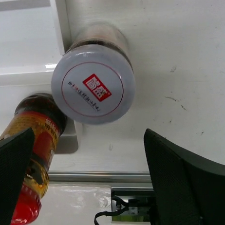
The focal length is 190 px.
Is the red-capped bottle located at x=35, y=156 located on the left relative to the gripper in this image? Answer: yep
